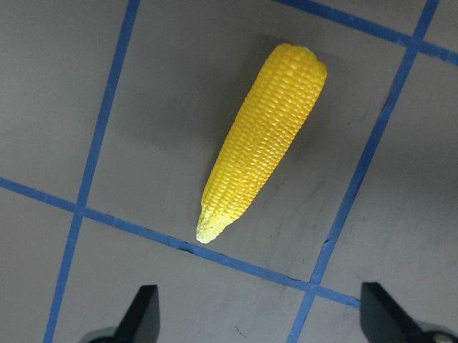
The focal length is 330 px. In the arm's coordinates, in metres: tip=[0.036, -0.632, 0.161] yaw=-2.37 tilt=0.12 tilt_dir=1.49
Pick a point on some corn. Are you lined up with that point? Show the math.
Corn: at (279, 103)
Going straight down, the gripper lands at: (258, 204)
Offset right in the picture ≈ 0.016 m
Offset up in the picture ≈ 0.091 m
Picture right, in the arm's axes = (cos(yaw), sin(yaw)) = (cos(-2.37), sin(-2.37)) = (-0.717, -0.697)
Picture up, in the arm's axes = (-sin(yaw), cos(yaw)) = (0.697, -0.717)
Move = offset right × picture right + offset up × picture up = 0.016 × (-0.717, -0.697) + 0.091 × (0.697, -0.717) = (0.052, -0.076) m
New position = tip + move = (0.036, -0.632) + (0.052, -0.076) = (0.088, -0.708) m
Distance to move = √(0.052² + (-0.076)²) = 0.092 m
Lined up (within 0.02 m)? 0.092 ≥ 0.02, so no
